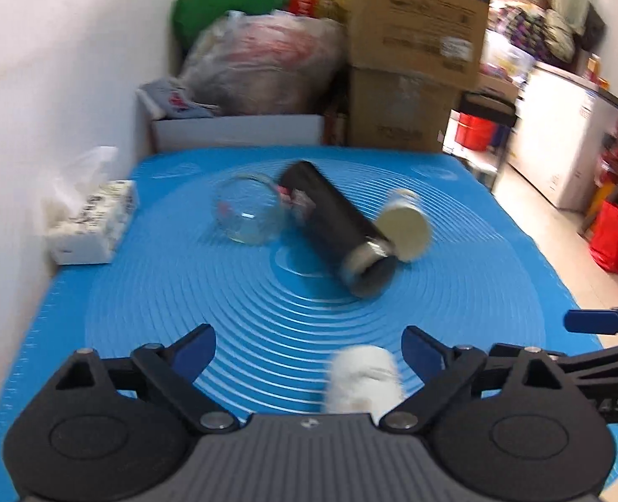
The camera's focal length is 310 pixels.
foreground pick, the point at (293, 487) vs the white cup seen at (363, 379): point at (293, 487)
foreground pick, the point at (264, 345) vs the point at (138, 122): point at (264, 345)
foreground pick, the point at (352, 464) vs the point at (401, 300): point at (352, 464)
